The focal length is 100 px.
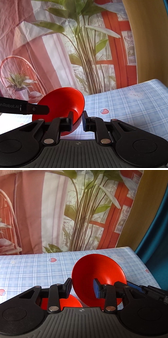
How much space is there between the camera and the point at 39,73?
507 mm

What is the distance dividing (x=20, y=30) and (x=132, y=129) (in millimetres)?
593

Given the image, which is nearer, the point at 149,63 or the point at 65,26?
the point at 65,26

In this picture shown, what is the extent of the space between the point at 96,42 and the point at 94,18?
110mm

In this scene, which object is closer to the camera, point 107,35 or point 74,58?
point 107,35

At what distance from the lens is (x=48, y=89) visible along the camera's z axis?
0.564 meters

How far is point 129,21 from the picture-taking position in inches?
12.25

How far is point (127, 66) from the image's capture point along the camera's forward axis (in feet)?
1.329

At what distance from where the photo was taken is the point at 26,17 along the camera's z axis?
1.116 feet

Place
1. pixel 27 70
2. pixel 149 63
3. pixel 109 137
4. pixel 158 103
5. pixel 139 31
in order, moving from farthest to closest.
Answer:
1. pixel 27 70
2. pixel 149 63
3. pixel 139 31
4. pixel 158 103
5. pixel 109 137

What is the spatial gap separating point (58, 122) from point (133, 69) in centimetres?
42.3

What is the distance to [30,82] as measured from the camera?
547 millimetres

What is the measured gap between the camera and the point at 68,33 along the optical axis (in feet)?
1.263

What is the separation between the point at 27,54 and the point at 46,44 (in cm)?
13.4

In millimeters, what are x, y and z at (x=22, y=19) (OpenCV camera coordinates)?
(-312, -350, 345)

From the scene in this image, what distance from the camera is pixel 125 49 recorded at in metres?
0.374

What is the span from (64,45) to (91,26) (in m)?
0.151

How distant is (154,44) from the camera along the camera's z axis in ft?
1.164

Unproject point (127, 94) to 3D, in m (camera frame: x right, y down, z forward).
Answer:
(0.177, 0.039, 0.362)

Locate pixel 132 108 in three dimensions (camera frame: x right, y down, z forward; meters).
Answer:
(0.162, 0.080, 0.284)

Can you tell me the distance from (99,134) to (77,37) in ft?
1.333

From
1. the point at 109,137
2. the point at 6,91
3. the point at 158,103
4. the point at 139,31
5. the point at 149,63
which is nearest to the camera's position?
the point at 109,137
